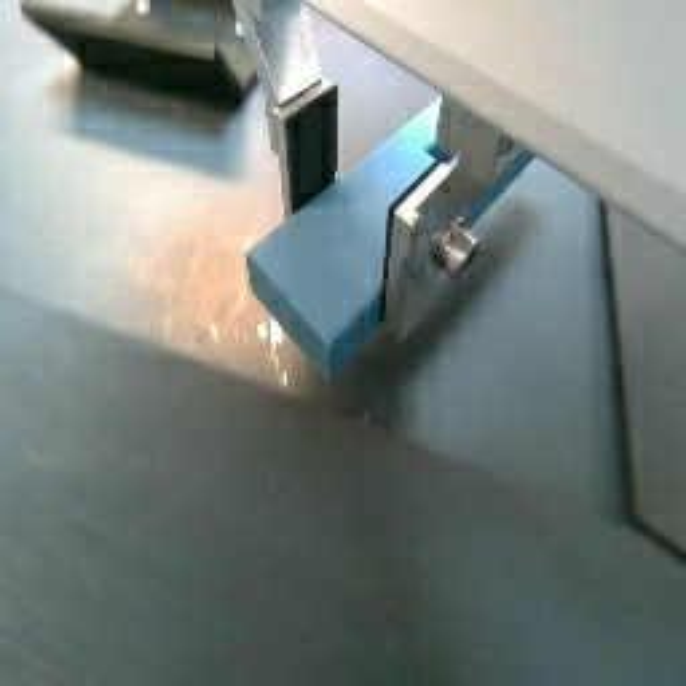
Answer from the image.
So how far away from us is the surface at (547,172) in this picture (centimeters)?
22.7
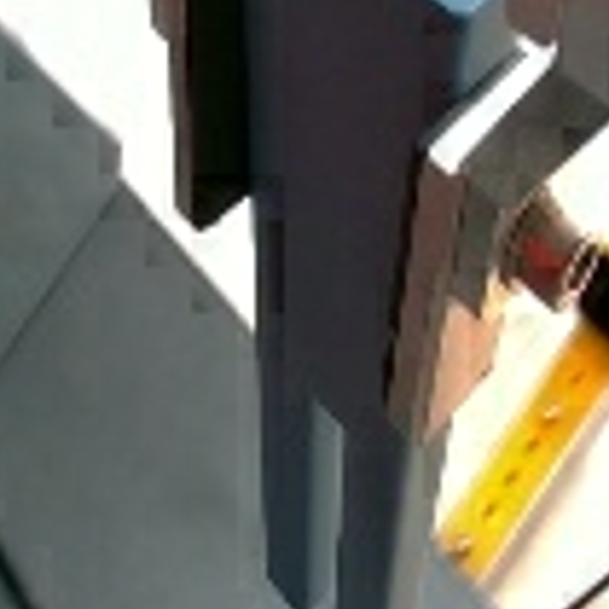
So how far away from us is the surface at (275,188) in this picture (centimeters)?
15.4
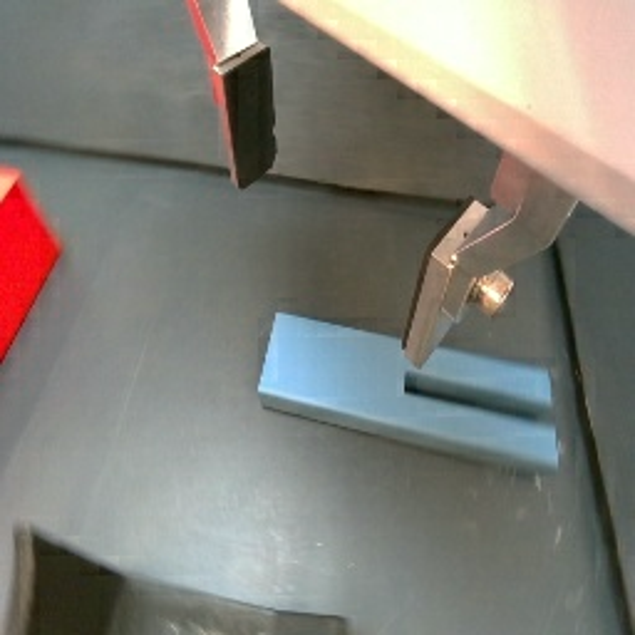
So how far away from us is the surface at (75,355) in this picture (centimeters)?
23.1
